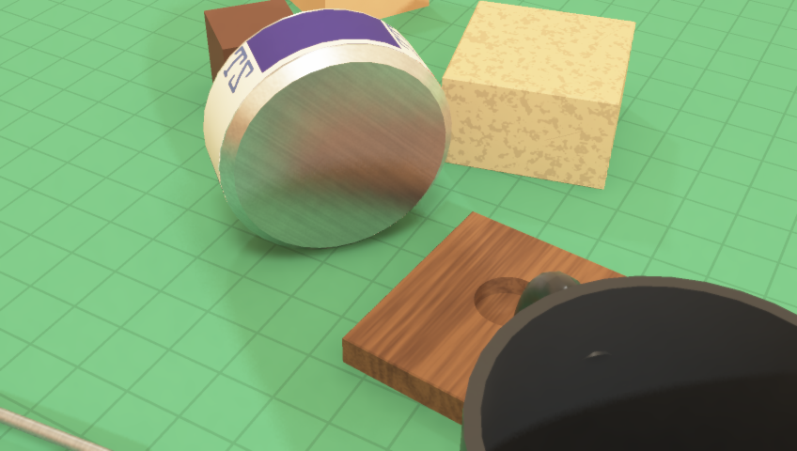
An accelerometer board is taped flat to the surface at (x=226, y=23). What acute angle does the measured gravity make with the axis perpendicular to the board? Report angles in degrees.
0

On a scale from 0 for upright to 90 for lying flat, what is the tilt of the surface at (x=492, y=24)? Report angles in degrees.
90

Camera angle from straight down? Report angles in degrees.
51

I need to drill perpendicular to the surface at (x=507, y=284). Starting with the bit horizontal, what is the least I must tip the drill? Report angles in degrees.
0

